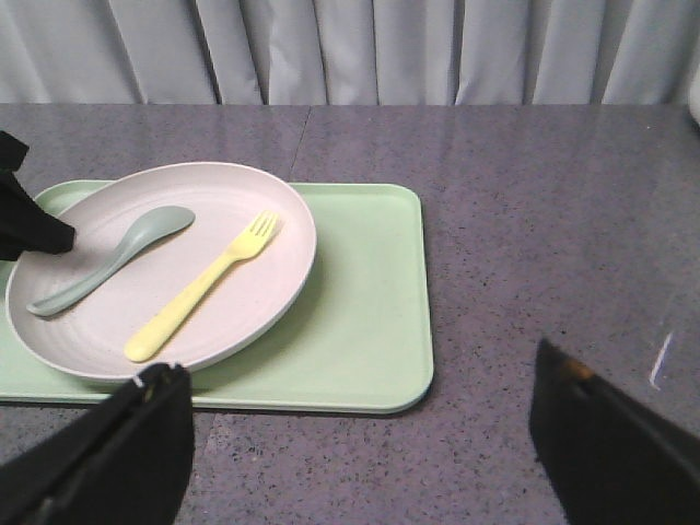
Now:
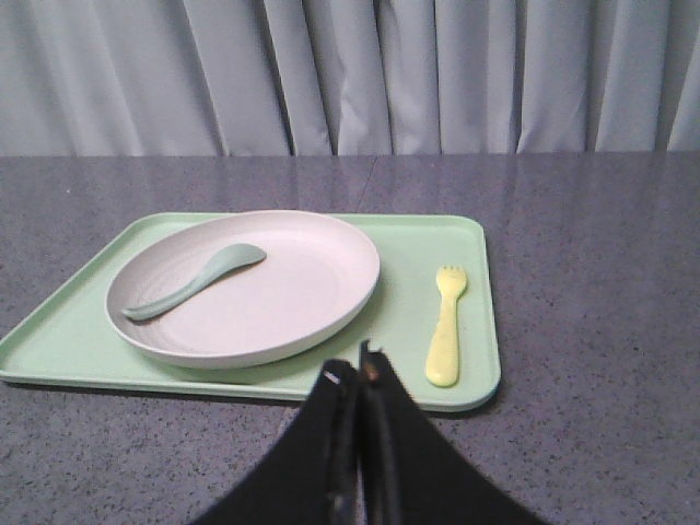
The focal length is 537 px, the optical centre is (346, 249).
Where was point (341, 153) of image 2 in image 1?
[273, 102]
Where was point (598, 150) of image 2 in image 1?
[536, 102]
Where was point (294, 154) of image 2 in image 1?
[221, 103]
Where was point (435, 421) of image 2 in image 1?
[370, 422]
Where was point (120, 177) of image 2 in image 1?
[24, 131]
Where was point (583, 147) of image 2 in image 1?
[521, 98]
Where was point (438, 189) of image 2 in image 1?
[374, 148]
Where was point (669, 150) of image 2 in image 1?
[604, 103]
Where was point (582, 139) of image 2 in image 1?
[520, 90]
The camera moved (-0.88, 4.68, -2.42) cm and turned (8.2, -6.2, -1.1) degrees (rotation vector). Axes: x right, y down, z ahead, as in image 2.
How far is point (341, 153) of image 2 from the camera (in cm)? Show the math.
Same point in image 1: (273, 102)
Lens distortion: small
With the camera's turn undone = (273, 102) rotated by (-8.2, 6.2, 1.1) degrees = (335, 182)
Shift in y = 182 − 153 = 29 px
Pixels from centre = 182 − 249 = -67 px
Depth = (focal length × move down − pixels from centre × move ahead) / shift = (537 × 4.68 − (-67) × (-2.42)) / 29 = (2513.16 − 162.14) / 29 = 2351.02 / 29 = 81.1 cm
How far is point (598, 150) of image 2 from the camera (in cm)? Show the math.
Same point in image 1: (536, 102)
Lens distortion: small
With the camera's turn undone = (536, 102) rotated by (-8.2, 6.2, 1.1) degrees = (600, 182)
Shift in y = 182 − 150 = 32 px
Pixels from centre = 182 − 249 = -67 px
Depth = (focal length × move down − pixels from centre × move ahead) / shift = (537 × 4.68 − (-67) × (-2.42)) / 32 = (2513.16 − 162.14) / 32 = 2351.02 / 32 = 73.5 cm
